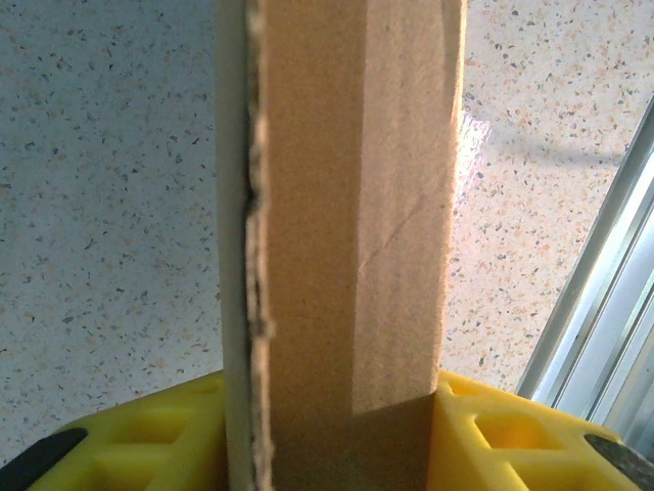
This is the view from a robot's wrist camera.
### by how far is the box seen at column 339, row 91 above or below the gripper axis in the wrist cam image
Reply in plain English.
Nudge it 66 millimetres up.

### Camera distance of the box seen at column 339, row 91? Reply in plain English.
About 58 millimetres.

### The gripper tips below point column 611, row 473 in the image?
No.

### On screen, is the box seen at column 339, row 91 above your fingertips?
Yes.

